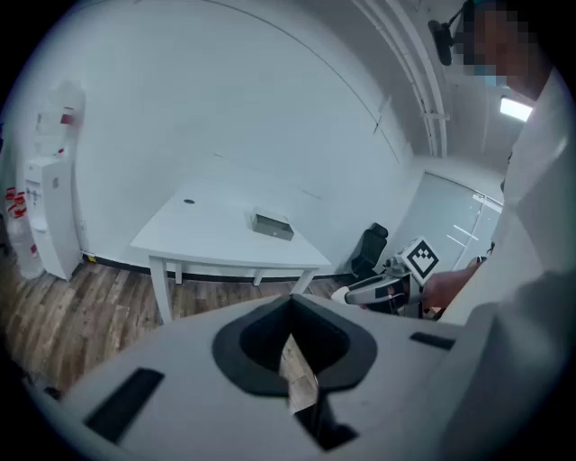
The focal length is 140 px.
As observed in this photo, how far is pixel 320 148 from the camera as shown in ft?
2.910

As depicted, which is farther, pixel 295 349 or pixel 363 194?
pixel 363 194

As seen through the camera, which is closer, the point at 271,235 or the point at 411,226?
the point at 271,235

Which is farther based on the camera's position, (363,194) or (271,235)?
(363,194)

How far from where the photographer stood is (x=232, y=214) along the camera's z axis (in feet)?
2.390

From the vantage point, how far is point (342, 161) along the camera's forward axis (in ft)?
3.336

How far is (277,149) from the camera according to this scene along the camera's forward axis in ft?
2.565

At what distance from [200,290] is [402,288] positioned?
117.8cm

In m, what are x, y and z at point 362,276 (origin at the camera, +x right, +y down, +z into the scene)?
(1.028, 0.661, 1.696)

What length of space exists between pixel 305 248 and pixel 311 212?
473 millimetres

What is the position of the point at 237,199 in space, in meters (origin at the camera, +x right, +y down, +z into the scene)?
(-0.329, -0.193, 0.835)

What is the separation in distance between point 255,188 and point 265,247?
0.450 m

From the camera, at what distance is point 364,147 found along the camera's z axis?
3.360ft

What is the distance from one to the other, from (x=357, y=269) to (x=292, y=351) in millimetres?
1311

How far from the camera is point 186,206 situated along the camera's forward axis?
0.570 meters

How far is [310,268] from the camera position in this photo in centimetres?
66.4

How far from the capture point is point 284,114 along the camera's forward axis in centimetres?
68.4
